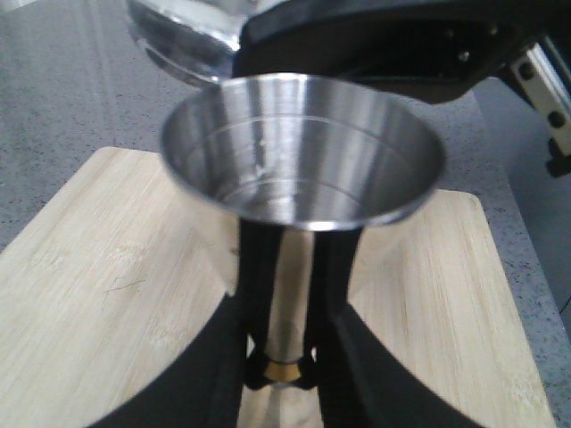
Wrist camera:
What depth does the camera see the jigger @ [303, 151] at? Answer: I'd estimate 95 mm.
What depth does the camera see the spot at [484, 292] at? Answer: I'd estimate 238 mm.
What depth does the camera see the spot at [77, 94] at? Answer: I'd estimate 433 mm.
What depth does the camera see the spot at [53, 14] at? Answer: I'd estimate 622 mm.
